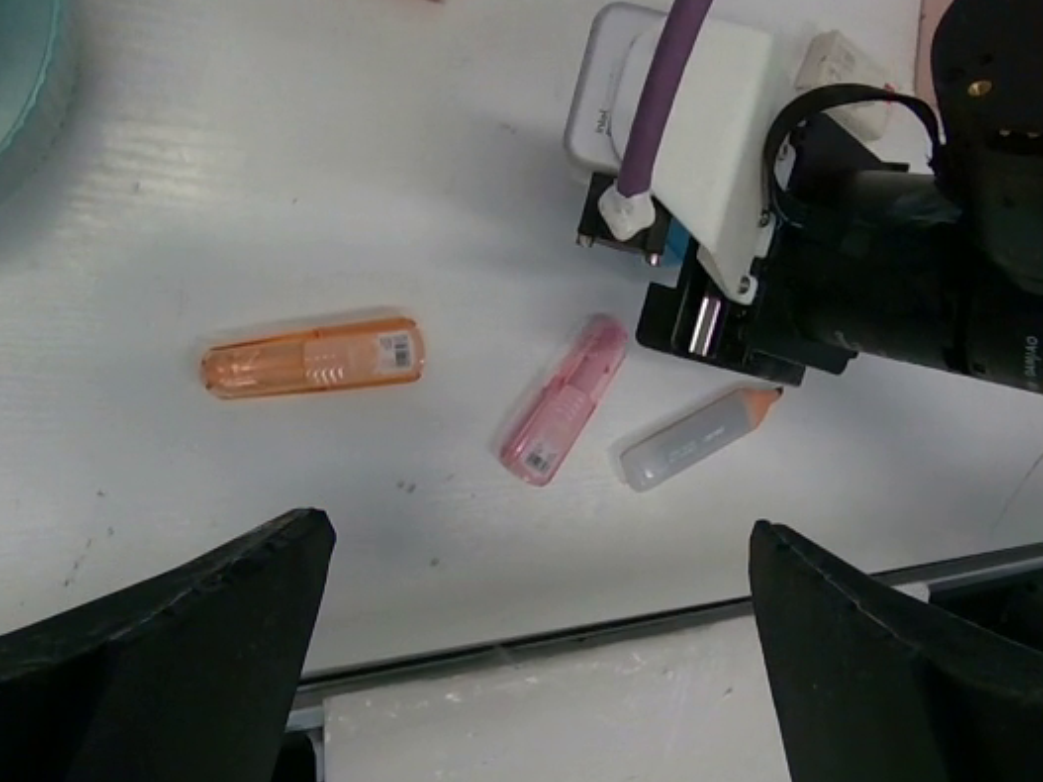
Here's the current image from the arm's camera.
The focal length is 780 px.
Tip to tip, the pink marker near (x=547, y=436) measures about nine centimetres.
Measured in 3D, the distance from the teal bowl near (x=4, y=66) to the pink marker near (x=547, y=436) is twenty-three centimetres.
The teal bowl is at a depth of twenty-three centimetres.
